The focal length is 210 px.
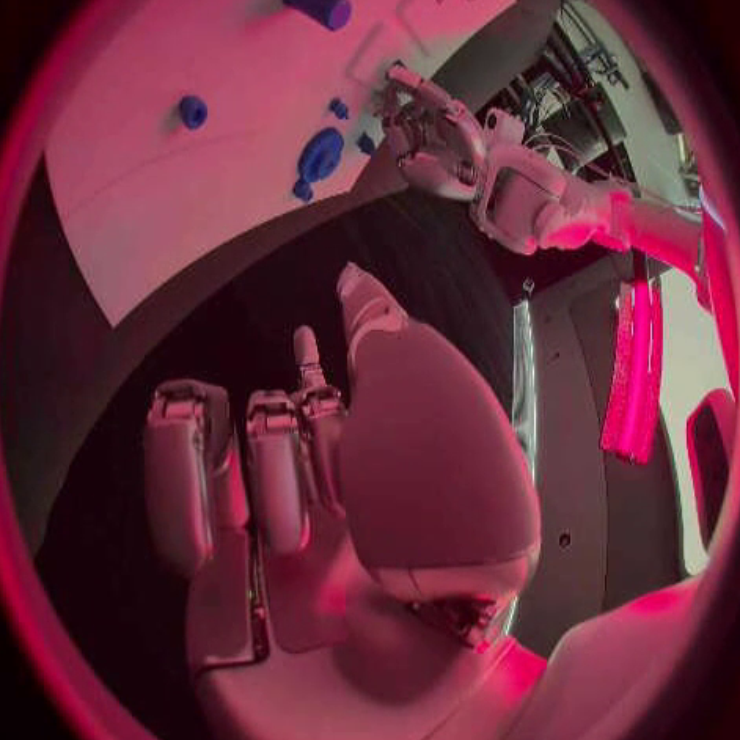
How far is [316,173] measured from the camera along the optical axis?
0.668 feet

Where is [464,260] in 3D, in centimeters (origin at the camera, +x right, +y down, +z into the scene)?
(84.7, -79.0, 170.1)

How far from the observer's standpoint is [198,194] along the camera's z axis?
11.3 centimetres

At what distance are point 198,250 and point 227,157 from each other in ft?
0.284

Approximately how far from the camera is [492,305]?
75.60 inches

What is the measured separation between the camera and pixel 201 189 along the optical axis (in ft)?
0.370

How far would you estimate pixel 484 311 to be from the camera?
1.729m

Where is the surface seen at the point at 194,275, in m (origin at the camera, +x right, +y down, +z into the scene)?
(-0.209, -0.090, 0.191)

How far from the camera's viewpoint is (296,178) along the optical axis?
0.681 feet

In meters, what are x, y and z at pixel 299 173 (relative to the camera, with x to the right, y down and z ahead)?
(-0.083, -0.186, 0.201)

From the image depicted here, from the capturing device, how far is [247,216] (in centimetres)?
19.0

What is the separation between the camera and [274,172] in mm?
171

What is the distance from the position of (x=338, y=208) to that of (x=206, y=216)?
1.114ft

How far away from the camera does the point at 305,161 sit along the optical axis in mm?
183
